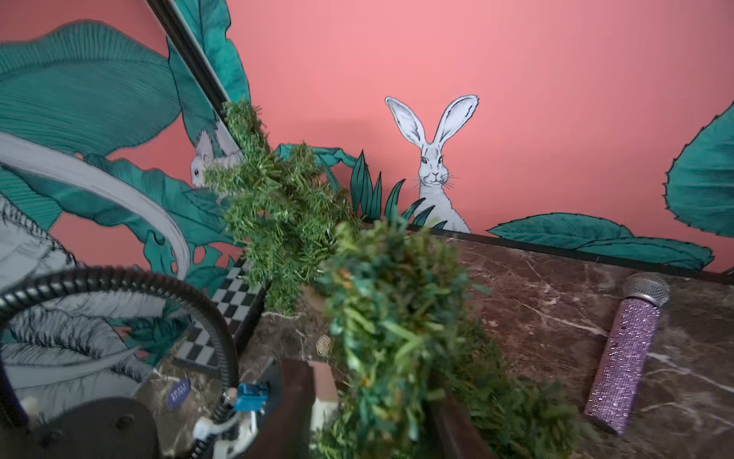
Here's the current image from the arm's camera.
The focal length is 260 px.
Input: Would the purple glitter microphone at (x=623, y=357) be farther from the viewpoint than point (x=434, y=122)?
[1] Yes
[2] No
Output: 2
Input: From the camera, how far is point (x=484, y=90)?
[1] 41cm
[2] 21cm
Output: 1
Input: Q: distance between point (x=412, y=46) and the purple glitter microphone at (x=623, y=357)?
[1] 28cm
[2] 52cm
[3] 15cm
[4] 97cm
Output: 2
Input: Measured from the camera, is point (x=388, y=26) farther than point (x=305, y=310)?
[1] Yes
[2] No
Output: 2
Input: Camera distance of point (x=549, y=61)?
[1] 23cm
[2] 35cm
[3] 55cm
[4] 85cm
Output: 2
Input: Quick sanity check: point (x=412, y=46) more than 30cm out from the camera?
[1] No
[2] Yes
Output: 2
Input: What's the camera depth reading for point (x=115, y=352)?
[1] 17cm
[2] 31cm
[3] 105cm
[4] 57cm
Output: 4
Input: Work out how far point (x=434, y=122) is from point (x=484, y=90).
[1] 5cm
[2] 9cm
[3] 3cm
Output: 2
